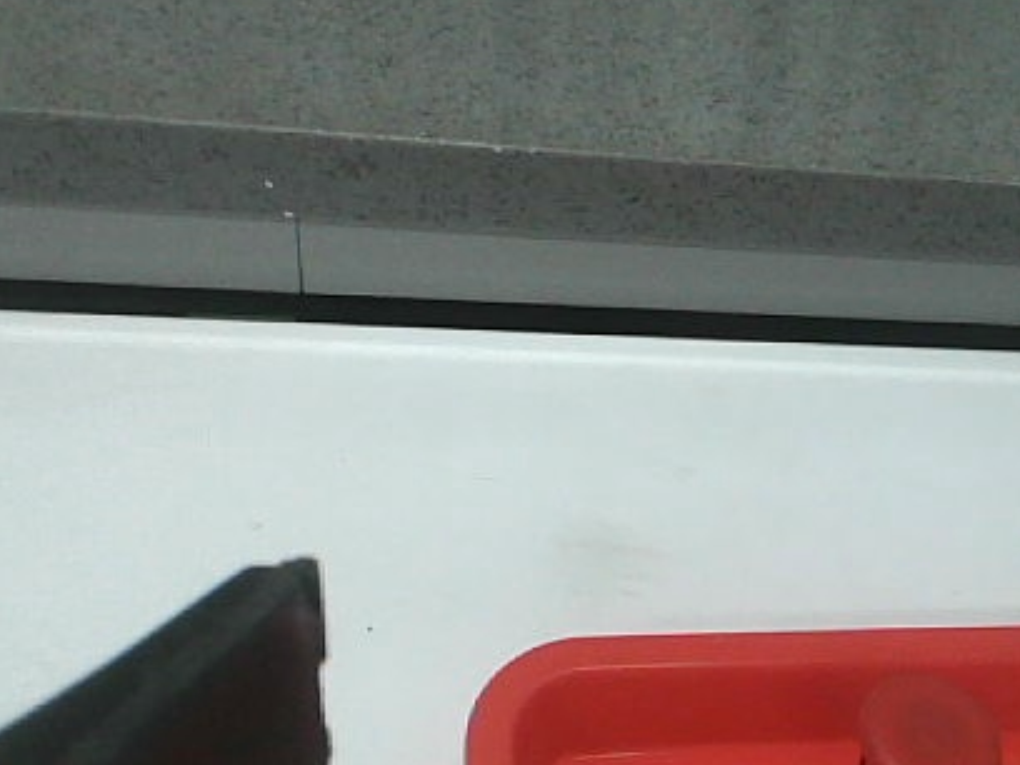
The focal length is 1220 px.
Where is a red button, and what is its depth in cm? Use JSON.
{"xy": [933, 756], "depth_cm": 32.5}
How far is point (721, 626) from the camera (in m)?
0.45
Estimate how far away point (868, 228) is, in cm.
53.8
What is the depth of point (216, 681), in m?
0.09
